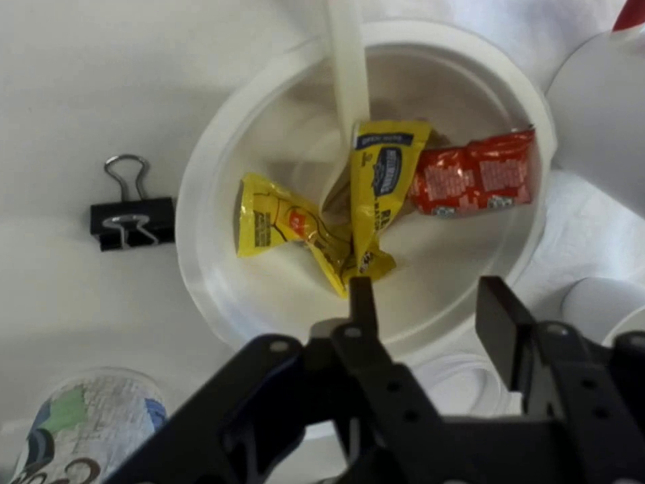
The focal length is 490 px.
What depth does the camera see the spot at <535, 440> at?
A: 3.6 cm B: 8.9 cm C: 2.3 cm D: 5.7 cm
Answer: B
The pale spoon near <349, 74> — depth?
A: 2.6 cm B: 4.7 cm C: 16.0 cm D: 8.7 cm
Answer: C
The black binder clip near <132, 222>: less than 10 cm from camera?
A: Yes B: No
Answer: B
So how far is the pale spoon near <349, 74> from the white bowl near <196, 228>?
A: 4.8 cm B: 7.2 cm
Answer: B
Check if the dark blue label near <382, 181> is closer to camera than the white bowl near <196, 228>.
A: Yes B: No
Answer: B
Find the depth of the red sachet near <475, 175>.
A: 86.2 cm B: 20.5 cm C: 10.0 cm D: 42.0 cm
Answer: B
